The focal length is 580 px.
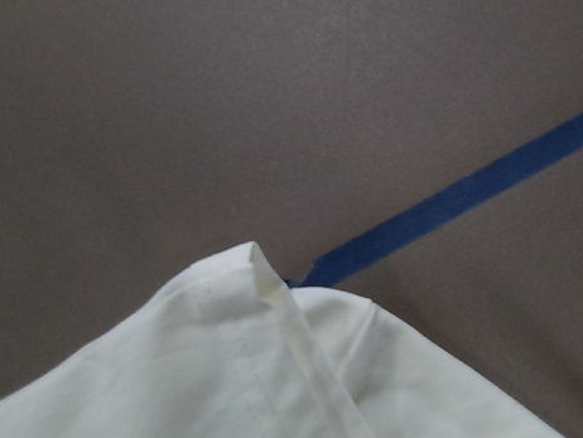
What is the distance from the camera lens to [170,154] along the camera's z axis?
19.9 cm

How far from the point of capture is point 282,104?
197mm

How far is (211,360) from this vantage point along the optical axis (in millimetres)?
183

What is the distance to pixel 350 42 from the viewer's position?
0.650 feet

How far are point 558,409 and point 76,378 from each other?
0.150 metres

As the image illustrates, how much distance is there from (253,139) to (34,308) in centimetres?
9.0

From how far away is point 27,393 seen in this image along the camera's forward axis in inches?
7.45

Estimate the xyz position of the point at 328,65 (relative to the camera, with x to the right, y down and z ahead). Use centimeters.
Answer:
(1.3, -5.2, 19.8)

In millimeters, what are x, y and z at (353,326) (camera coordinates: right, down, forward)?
(19, 33, 175)

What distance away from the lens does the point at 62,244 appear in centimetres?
19.7

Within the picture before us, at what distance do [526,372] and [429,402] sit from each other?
31 millimetres

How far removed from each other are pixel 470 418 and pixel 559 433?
25 mm

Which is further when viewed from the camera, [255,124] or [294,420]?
[255,124]

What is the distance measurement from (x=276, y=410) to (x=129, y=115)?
110 mm

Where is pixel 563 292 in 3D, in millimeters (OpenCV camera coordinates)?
(84, 23, 175)

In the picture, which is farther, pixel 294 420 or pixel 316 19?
pixel 316 19

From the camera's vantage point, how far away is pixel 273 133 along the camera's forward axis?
0.196 meters

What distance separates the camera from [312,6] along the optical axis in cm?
20.2

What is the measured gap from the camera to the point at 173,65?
0.204 metres

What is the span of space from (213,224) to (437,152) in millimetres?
76

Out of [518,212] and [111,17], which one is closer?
[518,212]
